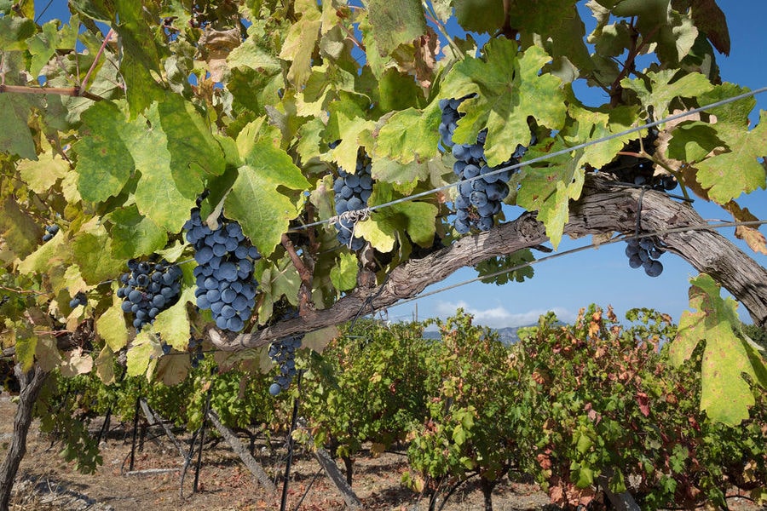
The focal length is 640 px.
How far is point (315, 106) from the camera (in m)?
0.808
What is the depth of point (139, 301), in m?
1.042
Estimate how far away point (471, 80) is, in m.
0.591
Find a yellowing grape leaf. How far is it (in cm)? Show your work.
Pixel: (157, 173)
Endpoints: (140, 115), (172, 231)
Apparent span = √((172 - 140)² + (231 - 115)²) = 120 px
Physical span ≈ 13.2 cm
Distance from the camera = focal length × physical span / apparent span = 640 × 13.2 / 120 = 70.4 cm
